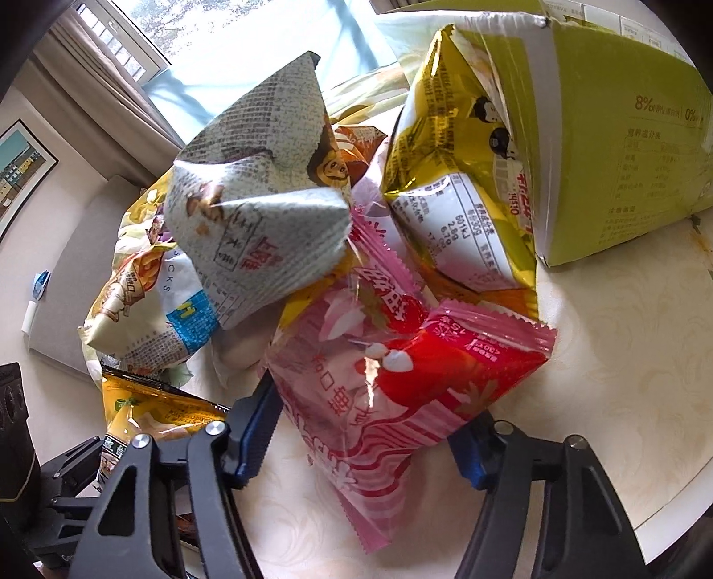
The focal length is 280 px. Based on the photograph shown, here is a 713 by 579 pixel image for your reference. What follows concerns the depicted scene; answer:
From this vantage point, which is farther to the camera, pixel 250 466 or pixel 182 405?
pixel 182 405

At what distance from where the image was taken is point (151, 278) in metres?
0.131

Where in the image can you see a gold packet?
[463,192]

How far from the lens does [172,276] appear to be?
138 mm

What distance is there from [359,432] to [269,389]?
4.0 centimetres

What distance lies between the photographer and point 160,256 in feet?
0.447

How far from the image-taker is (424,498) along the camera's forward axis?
0.101m

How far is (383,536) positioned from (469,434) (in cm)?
6.4

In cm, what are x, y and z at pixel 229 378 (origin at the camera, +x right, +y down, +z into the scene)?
(-9.2, 5.5, 17.9)

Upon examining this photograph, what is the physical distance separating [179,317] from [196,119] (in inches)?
58.29

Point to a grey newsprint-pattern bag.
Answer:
(263,209)

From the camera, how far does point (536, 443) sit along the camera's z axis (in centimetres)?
6.6

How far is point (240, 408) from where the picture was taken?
0.293 feet

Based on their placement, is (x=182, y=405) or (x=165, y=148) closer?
(x=182, y=405)

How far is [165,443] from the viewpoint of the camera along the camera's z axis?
68mm

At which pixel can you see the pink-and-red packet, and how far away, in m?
(392, 383), 0.075 m

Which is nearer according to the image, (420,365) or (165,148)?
(420,365)

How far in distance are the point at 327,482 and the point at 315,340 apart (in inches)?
3.49

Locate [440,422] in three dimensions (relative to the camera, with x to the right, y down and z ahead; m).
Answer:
(0.026, 0.036, 0.074)

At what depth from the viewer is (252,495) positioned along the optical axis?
13.5 centimetres
